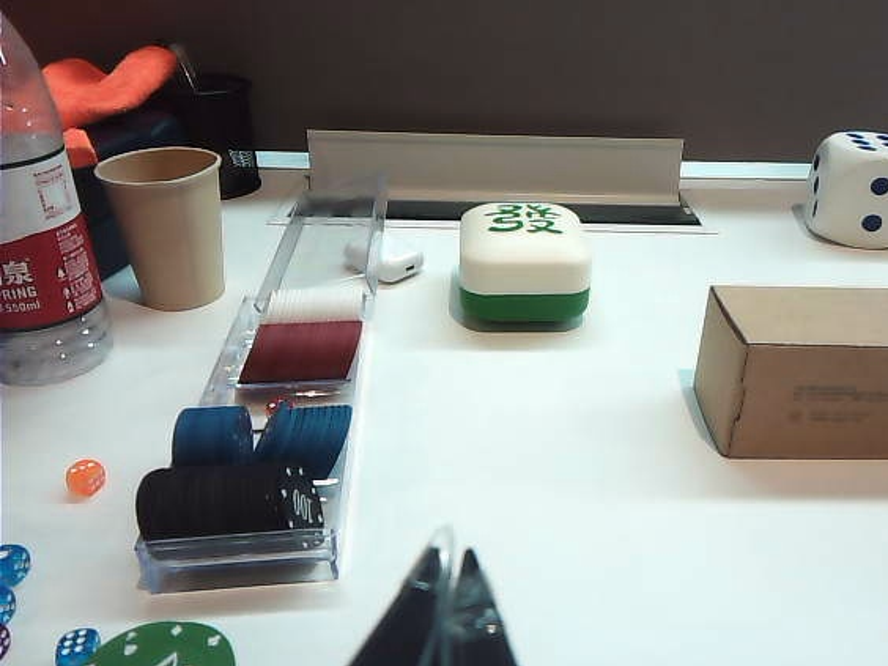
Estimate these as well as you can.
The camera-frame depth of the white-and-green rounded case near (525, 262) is 0.448 meters.
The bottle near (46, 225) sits 0.373 meters from the gripper's fingertips.
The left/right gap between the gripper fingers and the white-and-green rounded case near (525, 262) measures 0.011 meters right.
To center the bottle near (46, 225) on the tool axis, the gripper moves 0.239 meters left and 0.072 meters down.
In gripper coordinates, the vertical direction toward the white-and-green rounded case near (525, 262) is down.
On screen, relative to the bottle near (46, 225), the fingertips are lower.
